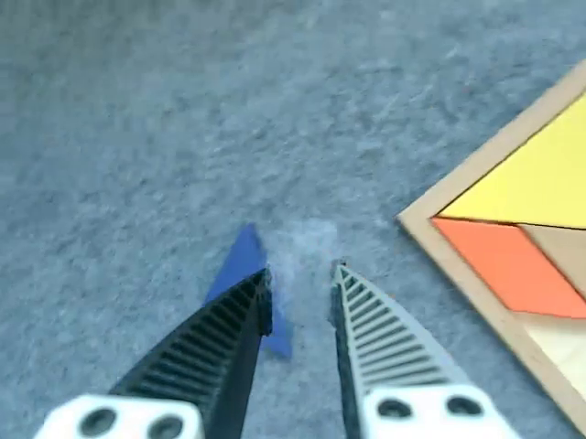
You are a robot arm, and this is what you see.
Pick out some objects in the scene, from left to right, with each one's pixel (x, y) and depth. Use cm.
blue triangle: [247, 256], 18.8 cm
wooden puzzle tray: [506, 226], 17.3 cm
orange parallelogram: [506, 260], 17.2 cm
yellow triangle: [543, 182], 17.2 cm

